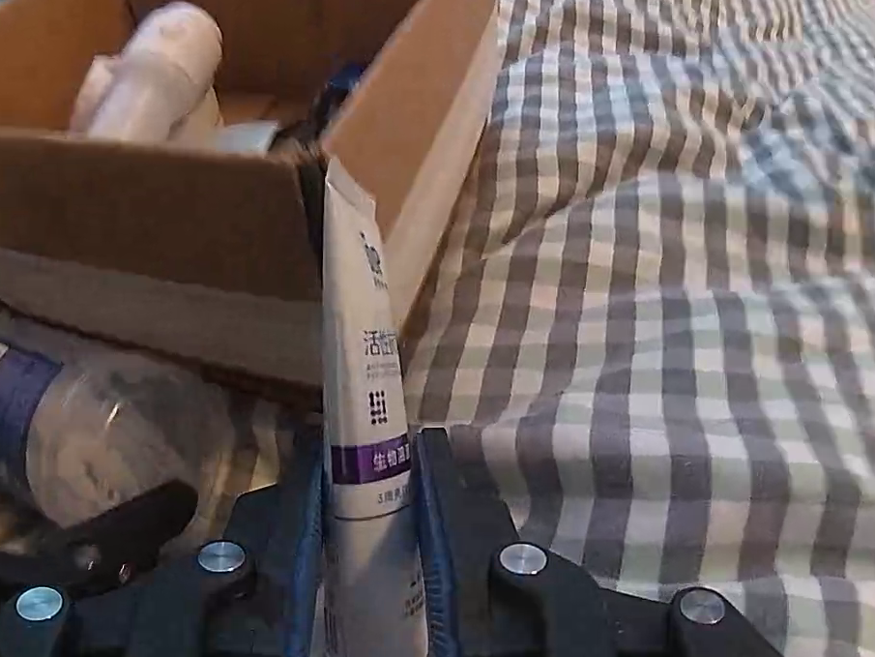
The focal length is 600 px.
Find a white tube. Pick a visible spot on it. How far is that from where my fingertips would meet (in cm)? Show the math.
Where the fingertips would meet: pixel (375, 455), depth ≈ 12.9 cm
White tube: pixel (378, 642), depth ≈ 9.7 cm
Ahead = object depth - fingertip depth = 9.7 - 12.9 = -3.2 cm
Right of the fingertips ≈ 0.0 cm
Down from the fingertips ≈ 2.8 cm
Total distance = √(ahead² + right² + down²) = √((-3.2)² + 0.0² + 2.8²) = 4.3 cm
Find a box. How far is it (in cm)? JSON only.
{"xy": [168, 249], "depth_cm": 14.4}
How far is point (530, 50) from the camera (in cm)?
32.3
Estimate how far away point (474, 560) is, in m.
0.08
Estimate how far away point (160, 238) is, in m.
0.14
